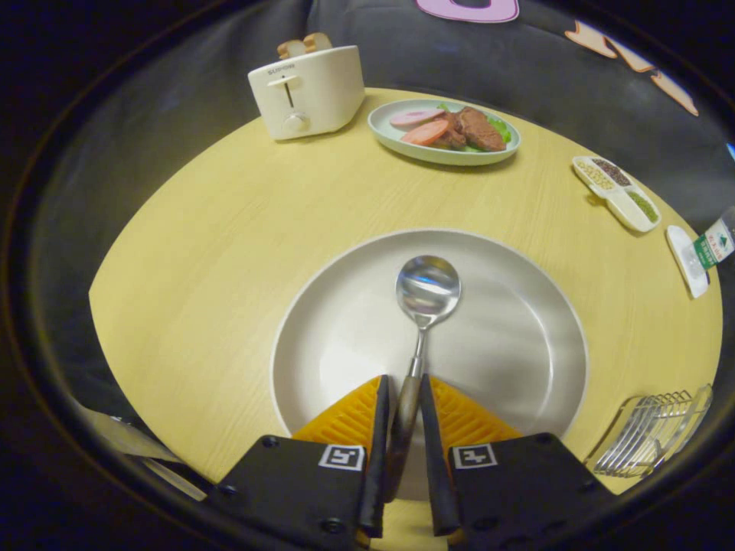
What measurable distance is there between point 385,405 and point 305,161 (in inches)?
13.11

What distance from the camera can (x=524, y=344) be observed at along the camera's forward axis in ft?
0.495

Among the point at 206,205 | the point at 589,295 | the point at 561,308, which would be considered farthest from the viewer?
the point at 206,205

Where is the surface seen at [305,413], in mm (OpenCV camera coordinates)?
(-46, 105, 142)

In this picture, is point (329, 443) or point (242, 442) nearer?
point (329, 443)

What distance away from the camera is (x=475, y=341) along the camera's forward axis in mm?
161

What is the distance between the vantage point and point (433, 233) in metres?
0.181

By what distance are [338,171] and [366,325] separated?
215 millimetres

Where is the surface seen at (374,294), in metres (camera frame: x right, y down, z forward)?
(0.005, 0.016, 0.185)

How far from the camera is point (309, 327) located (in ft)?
0.565

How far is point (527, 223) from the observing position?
8.31 inches

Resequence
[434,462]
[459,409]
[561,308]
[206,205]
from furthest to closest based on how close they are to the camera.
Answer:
[206,205], [561,308], [459,409], [434,462]

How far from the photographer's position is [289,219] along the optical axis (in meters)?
0.253

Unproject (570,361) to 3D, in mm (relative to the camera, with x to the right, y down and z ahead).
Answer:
(140, 70, 123)

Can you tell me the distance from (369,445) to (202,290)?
0.244 metres

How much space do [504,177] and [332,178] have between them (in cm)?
20.5

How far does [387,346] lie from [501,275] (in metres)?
0.107

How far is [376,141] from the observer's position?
0.306 metres

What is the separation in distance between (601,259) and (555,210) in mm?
81

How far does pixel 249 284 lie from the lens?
22.1 centimetres

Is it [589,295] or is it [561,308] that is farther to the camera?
[589,295]

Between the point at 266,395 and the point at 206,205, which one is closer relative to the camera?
the point at 266,395

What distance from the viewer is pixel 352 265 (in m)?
0.182
